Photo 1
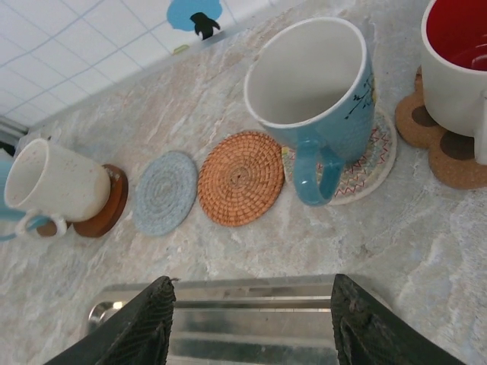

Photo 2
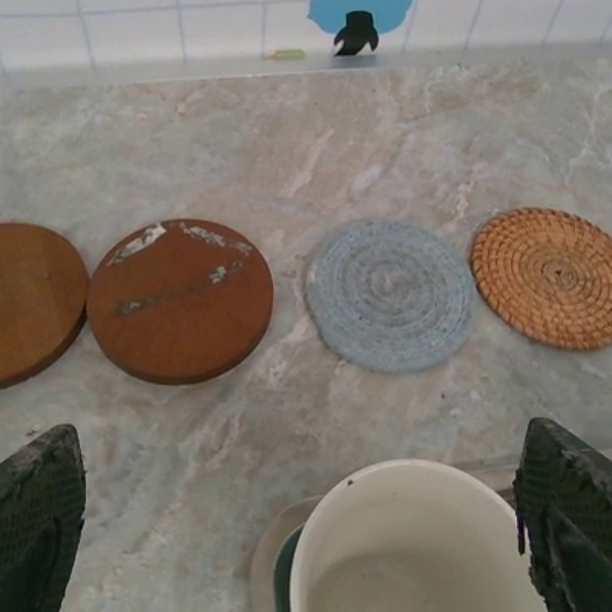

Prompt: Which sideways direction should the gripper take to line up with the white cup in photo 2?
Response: right

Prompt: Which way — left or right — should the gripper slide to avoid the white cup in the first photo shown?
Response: right

